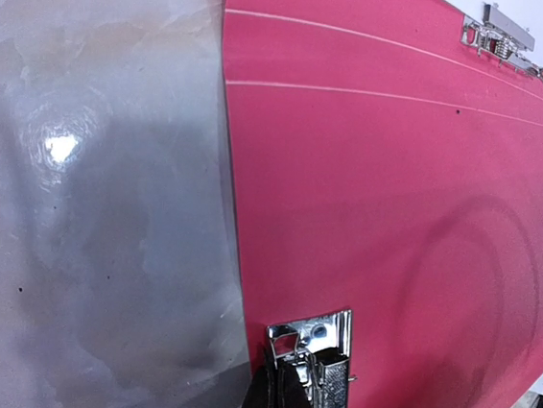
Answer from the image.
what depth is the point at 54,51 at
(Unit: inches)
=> The range from the camera to the point at 54,51 is 2.5 inches.
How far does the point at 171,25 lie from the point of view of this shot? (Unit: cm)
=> The point at 171,25 sits 7.7 centimetres from the camera.
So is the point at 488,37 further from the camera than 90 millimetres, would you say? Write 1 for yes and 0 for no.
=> 1
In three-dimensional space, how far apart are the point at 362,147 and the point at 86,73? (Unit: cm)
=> A straight line from the point at 362,147 to the point at 86,73 would be 8.0 centimetres long.
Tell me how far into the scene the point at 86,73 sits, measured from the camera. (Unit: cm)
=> Looking through the camera, the point at 86,73 is about 6.9 centimetres away.
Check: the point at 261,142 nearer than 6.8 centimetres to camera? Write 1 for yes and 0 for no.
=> 0
